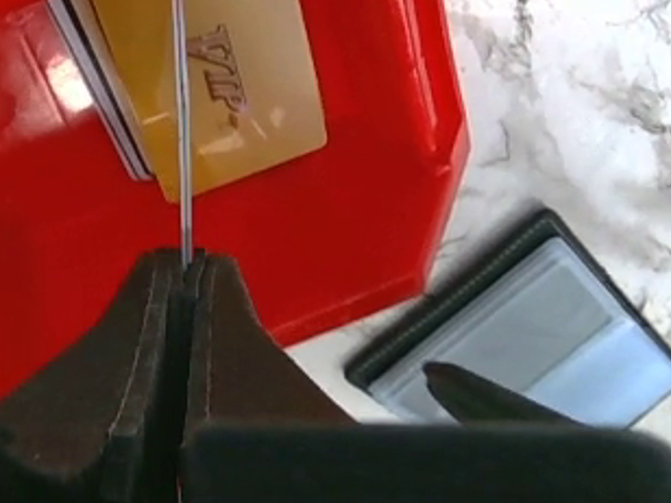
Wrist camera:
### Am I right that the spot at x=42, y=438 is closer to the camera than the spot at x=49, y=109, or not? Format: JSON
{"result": true}

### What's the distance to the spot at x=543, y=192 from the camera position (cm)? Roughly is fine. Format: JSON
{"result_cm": 34}

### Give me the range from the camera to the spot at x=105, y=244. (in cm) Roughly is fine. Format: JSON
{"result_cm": 26}

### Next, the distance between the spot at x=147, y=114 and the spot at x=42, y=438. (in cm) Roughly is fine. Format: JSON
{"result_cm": 18}

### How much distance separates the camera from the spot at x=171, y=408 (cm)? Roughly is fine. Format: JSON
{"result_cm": 9}

